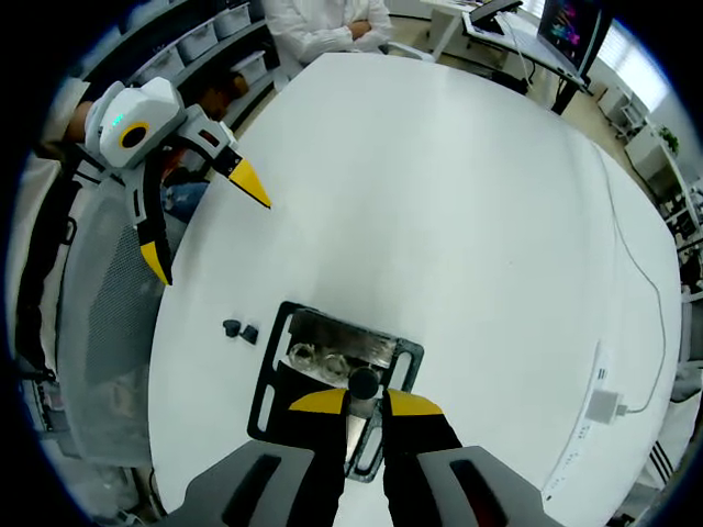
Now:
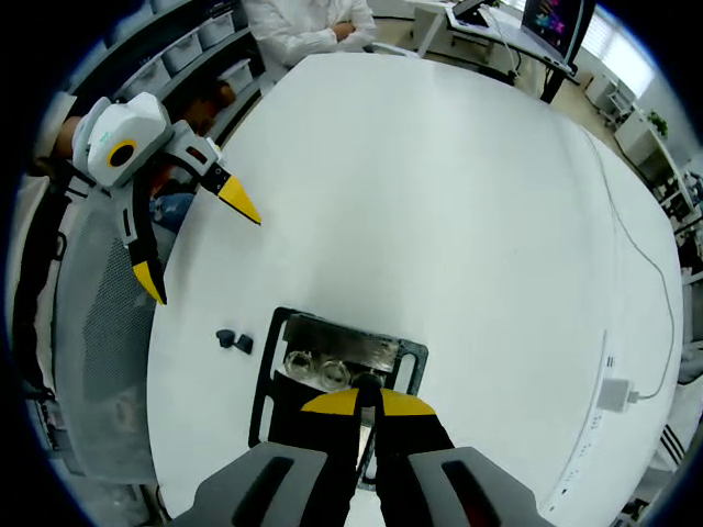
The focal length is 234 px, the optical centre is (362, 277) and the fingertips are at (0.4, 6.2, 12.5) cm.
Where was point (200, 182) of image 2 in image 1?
[212, 166]
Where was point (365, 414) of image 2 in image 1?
[360, 407]
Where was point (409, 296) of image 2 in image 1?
[409, 297]
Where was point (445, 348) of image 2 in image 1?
[442, 348]
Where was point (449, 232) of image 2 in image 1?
[451, 236]
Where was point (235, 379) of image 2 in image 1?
[238, 368]
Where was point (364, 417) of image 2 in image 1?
[359, 409]
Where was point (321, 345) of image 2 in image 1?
[323, 339]
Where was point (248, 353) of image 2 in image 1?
[253, 343]
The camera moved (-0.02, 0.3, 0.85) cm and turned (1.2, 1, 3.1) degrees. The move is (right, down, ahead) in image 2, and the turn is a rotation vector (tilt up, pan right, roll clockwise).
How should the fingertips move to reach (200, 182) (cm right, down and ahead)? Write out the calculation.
Match in image 1: (212, 166)
Lens distortion: too large to triangulate
Estimated depth ≈ 15.0 cm
Right of the camera ≈ -13.6 cm
Down from the camera ≈ -8.0 cm
From the fingertips = (right, down, depth) - fingertips = (-13.6, -8.0, 15.0) - (0.4, 6.2, 12.5) = (-14.0, -14.2, 2.5) cm
Would the fingertips close on that exact spot? no
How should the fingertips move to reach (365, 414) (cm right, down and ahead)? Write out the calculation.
Match in image 1: (360, 407)
Lens distortion: too large to triangulate
Estimated depth ≈ 13.6 cm
Right of the camera ≈ 0.2 cm
Down from the camera ≈ 9.1 cm
From the fingertips = (right, down, depth) - fingertips = (0.2, 9.1, 13.6) - (0.4, 6.2, 12.5) = (-0.2, 2.9, 1.1) cm
Would the fingertips close on that exact spot? no
